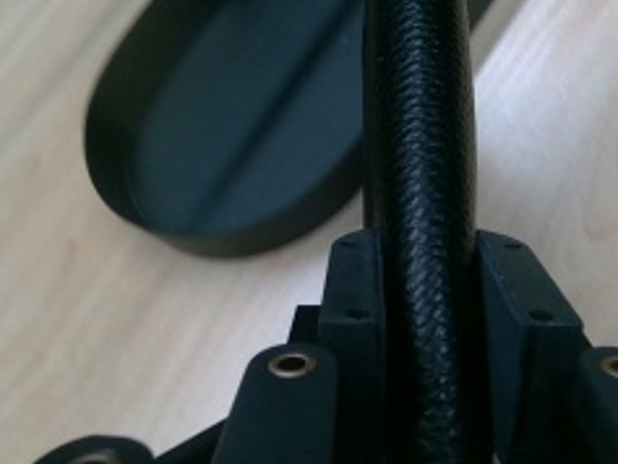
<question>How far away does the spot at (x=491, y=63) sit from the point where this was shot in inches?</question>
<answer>Approximately 9.9 inches</answer>
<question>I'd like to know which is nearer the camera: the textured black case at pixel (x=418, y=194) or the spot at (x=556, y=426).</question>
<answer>The spot at (x=556, y=426)</answer>
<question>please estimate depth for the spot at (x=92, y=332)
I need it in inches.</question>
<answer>Approximately 11.1 inches</answer>
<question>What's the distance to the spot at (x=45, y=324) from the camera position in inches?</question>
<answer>Approximately 11.6 inches</answer>
